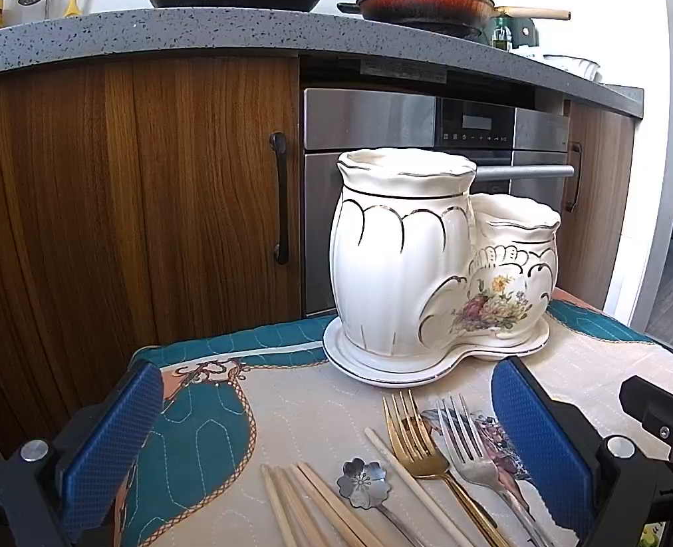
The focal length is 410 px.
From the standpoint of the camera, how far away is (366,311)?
244 mm

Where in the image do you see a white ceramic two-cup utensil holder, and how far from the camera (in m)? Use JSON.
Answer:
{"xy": [415, 273], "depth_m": 0.224}

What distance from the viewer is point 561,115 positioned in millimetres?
688

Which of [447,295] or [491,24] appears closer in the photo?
[447,295]

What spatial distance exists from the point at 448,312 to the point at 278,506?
0.483 feet

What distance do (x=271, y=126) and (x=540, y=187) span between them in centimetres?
54.3

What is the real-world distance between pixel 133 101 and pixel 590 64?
112.8 centimetres

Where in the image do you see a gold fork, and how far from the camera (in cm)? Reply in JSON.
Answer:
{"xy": [426, 464], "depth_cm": 21.1}

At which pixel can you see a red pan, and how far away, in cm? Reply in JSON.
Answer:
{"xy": [422, 4], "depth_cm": 68.8}

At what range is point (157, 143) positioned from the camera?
373mm

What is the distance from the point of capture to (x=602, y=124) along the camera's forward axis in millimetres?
789

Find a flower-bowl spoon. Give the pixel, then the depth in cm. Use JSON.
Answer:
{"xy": [366, 480], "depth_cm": 20.0}

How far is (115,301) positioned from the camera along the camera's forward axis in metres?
0.407

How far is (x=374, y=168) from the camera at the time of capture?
21.7 cm

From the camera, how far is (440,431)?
0.236 meters

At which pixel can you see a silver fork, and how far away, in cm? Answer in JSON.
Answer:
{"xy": [469, 447], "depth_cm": 22.3}

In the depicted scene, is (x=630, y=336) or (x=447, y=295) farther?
(x=630, y=336)

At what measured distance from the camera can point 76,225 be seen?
0.358 meters

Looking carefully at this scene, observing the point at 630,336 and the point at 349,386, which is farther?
the point at 630,336

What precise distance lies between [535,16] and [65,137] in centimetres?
99.6

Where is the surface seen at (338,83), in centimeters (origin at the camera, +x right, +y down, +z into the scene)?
(0.4, -25.4, 50.8)

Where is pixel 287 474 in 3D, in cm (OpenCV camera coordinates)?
(-2.6, 11.0, 20.4)
